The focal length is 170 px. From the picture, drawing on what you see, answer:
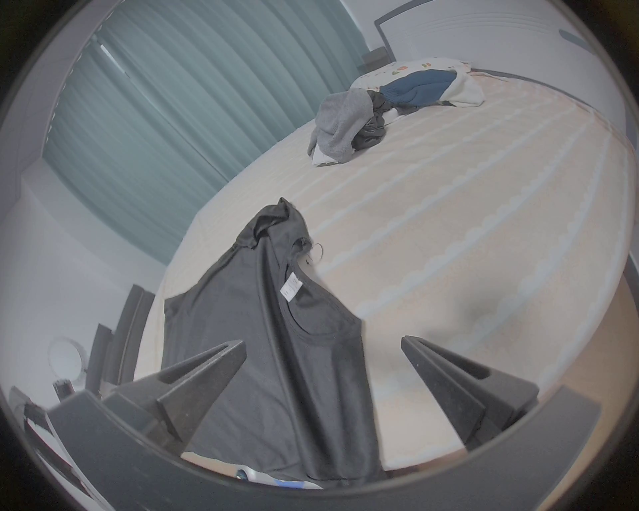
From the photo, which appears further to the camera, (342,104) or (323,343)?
(342,104)

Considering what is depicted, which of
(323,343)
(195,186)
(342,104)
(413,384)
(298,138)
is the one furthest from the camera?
(195,186)

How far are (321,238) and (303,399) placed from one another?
21.3 centimetres

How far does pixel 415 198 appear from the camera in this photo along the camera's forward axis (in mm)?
211

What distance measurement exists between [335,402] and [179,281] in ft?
2.305

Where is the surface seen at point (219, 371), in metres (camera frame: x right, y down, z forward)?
(-0.045, 0.052, 0.062)

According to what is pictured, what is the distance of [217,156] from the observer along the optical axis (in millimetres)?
1250

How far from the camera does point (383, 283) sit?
178mm

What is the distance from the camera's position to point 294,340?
185 millimetres

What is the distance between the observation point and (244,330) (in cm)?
23.6

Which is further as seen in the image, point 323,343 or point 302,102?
point 302,102

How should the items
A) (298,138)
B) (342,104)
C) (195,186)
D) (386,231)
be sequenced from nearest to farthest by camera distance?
(386,231) → (342,104) → (298,138) → (195,186)

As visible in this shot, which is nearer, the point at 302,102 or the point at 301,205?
the point at 301,205

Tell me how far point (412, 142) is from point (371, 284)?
12.14 inches

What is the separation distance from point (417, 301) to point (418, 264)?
41 millimetres

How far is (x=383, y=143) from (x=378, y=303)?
354 mm

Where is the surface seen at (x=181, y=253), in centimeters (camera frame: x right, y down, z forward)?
(-77.6, -1.3, 81.3)

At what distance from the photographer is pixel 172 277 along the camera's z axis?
0.676 meters

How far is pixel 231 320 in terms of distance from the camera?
0.265m

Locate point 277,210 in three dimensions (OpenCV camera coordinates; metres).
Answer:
(-0.085, -0.092, 0.338)

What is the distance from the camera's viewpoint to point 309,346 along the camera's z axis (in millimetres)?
175

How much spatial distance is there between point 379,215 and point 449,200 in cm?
9.6

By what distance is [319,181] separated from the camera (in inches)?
14.47
